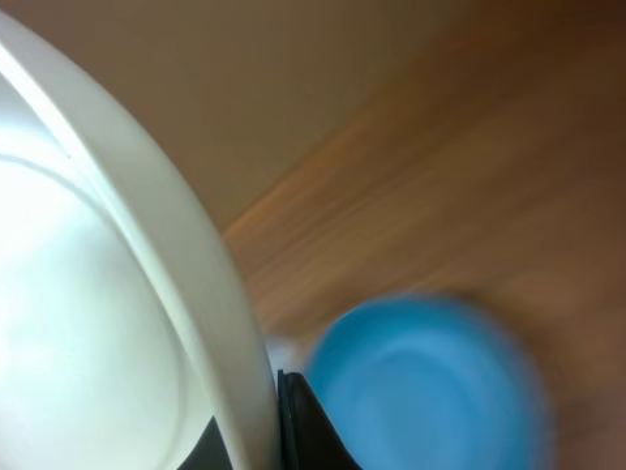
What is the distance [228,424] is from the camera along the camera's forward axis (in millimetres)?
60

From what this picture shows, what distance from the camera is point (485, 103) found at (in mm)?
466

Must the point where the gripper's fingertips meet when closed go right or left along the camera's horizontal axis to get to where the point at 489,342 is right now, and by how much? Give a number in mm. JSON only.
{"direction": "right", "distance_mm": 161}

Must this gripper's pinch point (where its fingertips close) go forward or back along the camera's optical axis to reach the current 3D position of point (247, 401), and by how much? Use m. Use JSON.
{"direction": "back", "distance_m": 0.029}

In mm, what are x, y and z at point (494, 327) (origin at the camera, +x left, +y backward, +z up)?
(-159, -384, -81)

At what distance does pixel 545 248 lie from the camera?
385 millimetres

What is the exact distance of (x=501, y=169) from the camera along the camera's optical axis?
1.417ft

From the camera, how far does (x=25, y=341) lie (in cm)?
13.0

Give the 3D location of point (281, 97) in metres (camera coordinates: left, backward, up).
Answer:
(0.039, -0.510, 0.166)

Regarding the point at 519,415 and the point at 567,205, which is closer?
the point at 519,415

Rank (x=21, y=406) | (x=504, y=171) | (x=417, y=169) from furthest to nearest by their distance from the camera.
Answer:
(x=417, y=169) > (x=504, y=171) > (x=21, y=406)

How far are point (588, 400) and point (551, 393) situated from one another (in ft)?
0.079

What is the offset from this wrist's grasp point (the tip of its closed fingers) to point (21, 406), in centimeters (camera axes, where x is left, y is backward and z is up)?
(9.1, -4.1, -2.4)

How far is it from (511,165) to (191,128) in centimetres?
34.5

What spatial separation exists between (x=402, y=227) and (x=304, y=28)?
0.793ft

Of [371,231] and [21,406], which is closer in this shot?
[21,406]

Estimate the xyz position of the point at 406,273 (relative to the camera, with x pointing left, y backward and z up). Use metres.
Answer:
(-0.095, -0.446, -0.040)

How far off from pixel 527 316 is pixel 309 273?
23.2 centimetres

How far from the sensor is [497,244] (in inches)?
16.09

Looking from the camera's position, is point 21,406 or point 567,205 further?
point 567,205

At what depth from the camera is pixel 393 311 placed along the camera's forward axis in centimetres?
43.5

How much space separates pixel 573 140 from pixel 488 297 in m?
0.164

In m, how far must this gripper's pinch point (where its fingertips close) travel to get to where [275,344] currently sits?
0.419

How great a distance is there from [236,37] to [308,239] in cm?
24.3

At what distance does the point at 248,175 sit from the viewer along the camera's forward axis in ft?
1.870

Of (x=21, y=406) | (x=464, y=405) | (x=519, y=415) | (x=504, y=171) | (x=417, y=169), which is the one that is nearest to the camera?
(x=21, y=406)

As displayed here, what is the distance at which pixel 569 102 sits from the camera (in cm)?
42.0
